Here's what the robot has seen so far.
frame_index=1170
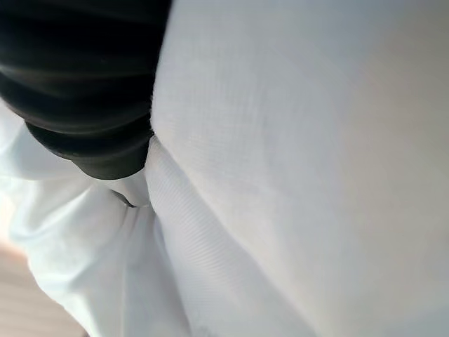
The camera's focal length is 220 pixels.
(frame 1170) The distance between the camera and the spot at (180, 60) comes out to 0.056 m.
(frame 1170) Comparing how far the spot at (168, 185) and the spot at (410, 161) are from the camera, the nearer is the spot at (410, 161).
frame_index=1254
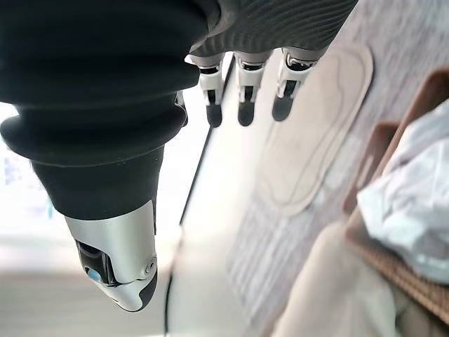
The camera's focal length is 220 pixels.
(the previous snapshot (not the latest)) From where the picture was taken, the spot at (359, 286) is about 0.068 m away.
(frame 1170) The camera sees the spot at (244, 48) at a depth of 0.064 m.
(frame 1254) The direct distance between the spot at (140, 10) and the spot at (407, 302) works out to 0.499 m.
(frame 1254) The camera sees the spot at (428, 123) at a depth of 0.316 m.
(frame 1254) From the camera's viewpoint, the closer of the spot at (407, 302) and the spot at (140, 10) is the spot at (140, 10).
